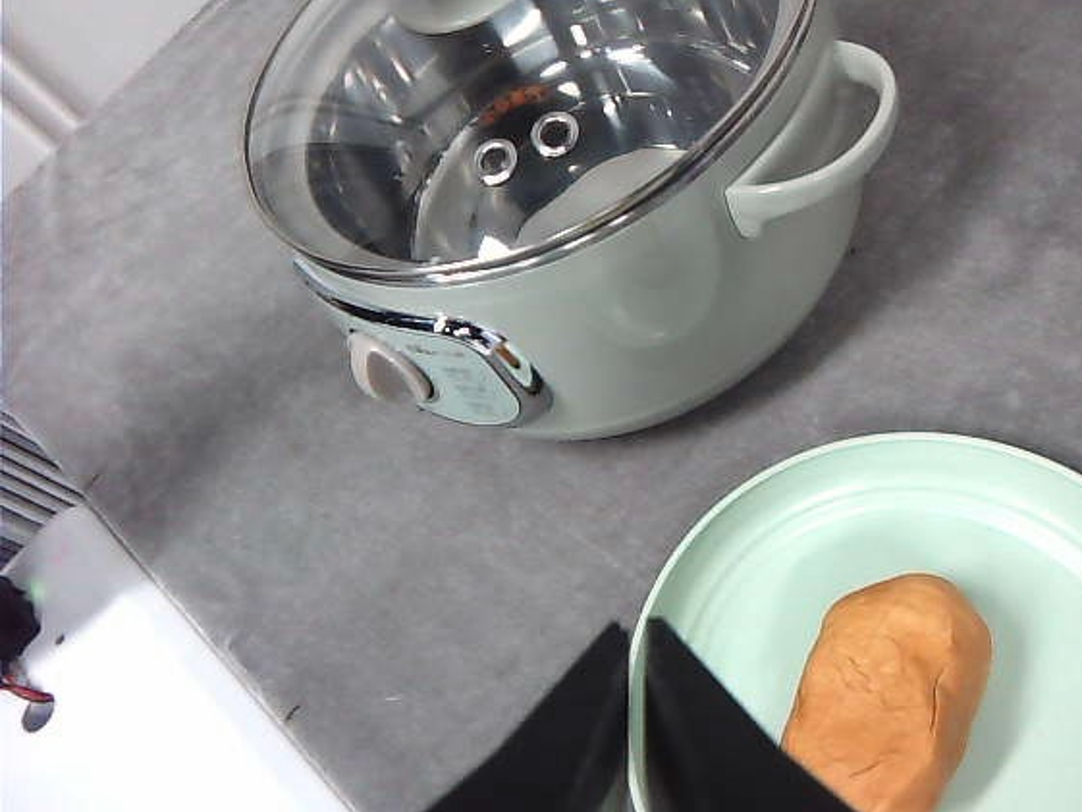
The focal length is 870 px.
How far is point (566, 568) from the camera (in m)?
0.39
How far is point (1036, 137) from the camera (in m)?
0.41
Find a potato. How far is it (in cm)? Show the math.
Location: (897, 666)
Edges: (806, 663), (969, 728)
Size in the image = √((969 - 806)² + (728 - 663)²) = 175 px
True size ≈ 5.3 cm
Distance from the camera = focal length · true size / size in the image = 870 · 5.3 / 175 = 26.3 cm
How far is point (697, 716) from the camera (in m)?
0.10
